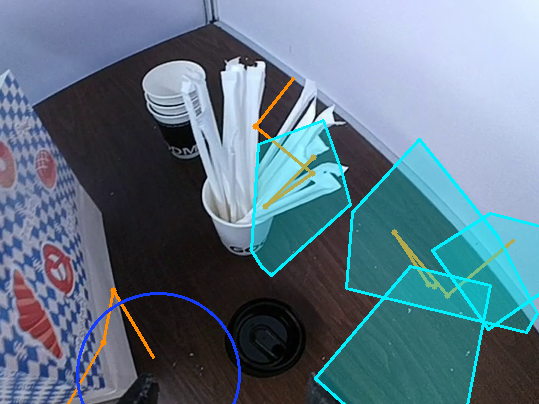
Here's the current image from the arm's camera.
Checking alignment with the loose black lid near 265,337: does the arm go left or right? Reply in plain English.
That's right.
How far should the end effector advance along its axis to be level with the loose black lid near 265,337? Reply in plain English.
Approximately 21.5 cm.
